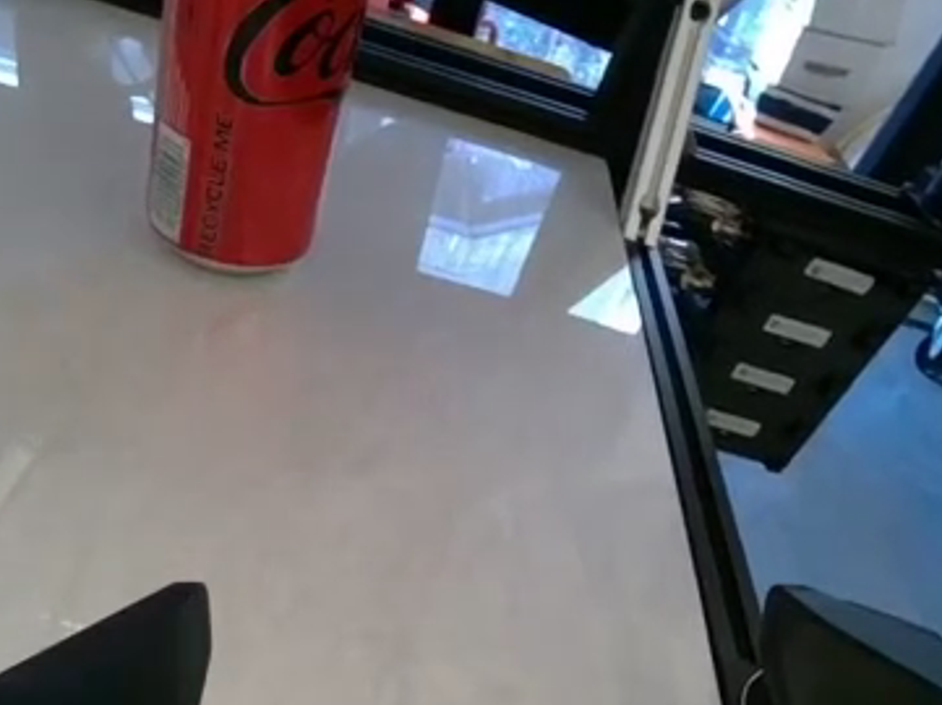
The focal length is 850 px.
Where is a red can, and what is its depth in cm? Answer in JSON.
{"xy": [254, 50], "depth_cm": 26.6}
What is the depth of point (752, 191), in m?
0.54
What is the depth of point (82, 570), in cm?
21.4
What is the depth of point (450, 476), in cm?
27.6
